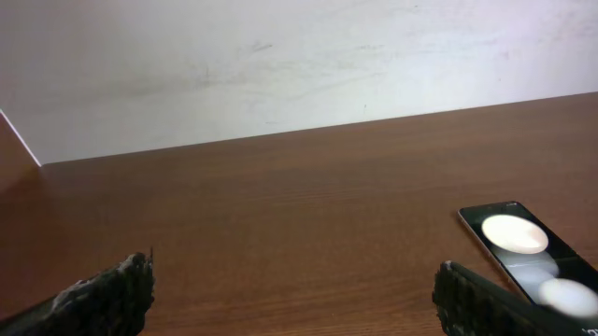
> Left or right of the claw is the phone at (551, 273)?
Right
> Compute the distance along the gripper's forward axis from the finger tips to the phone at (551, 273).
13.2 centimeters
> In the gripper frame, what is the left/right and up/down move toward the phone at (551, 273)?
Right by 22.8 centimeters and down by 13.2 centimeters
